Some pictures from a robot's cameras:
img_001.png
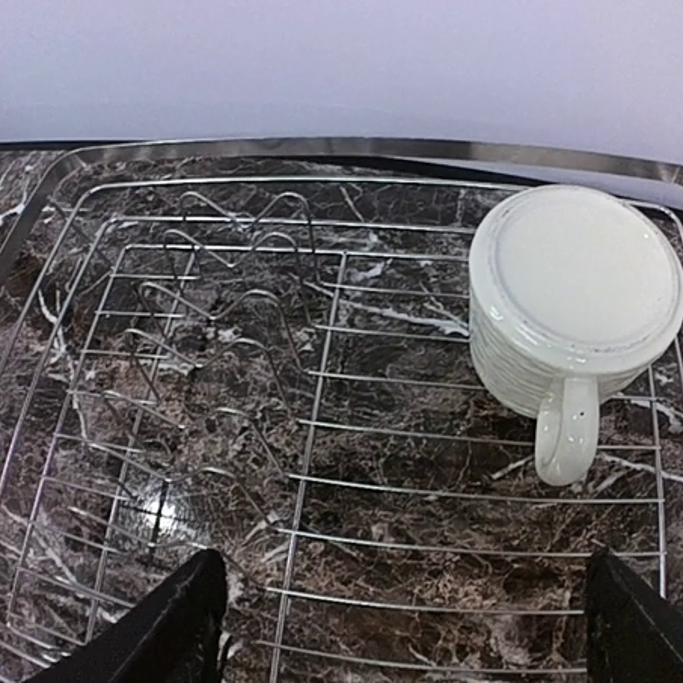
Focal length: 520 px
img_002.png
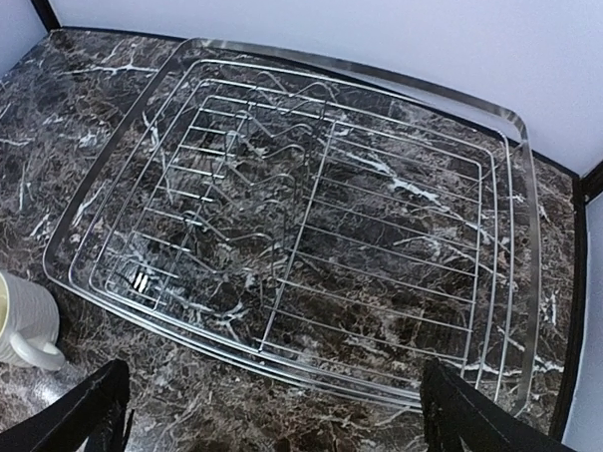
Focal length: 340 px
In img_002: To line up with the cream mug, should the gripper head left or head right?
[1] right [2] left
[2]
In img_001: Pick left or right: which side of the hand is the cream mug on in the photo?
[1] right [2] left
[1]
